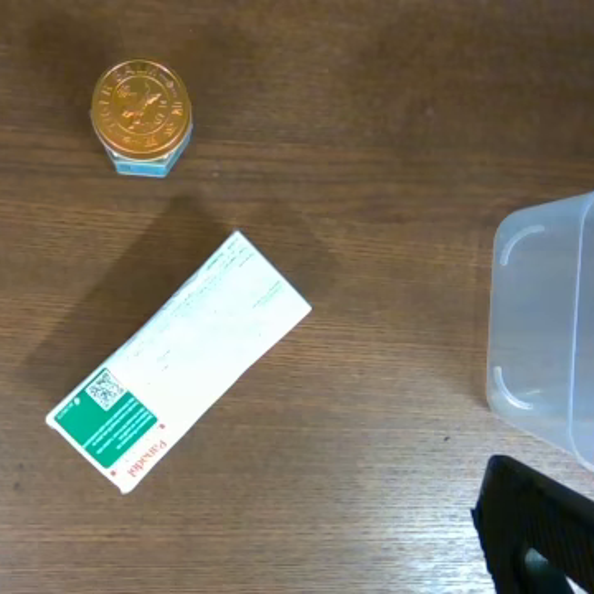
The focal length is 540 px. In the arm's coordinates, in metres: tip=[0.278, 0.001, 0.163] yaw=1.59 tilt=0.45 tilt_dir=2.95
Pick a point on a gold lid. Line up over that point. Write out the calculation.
Gold lid: at (141, 104)
Spot straight below the gripper: (190, 368)
Gap right in the picture: about -0.021 m
Gap up in the picture: about 0.109 m
Picture right, in the arm's axes = (cos(yaw), sin(yaw)) = (cos(1.59), sin(1.59)) = (-0.019, 1.000)
Picture up, in the arm's axes = (-sin(yaw), cos(yaw)) = (-1.000, -0.019)
Move = gap right * picture right + gap up * picture up = -0.021 * (-0.019, 1.000) + 0.109 * (-1.000, -0.019) = (-0.109, -0.023) m
Goal = tip + move = (0.278, 0.001) + (-0.109, -0.023) = (0.169, -0.022) m
Length of the move = sqrt((-0.109)^2 + (-0.023)^2) = 0.111 m
Lined up to begin with (within 0.02 m)? 0.111 >= 0.02, so no
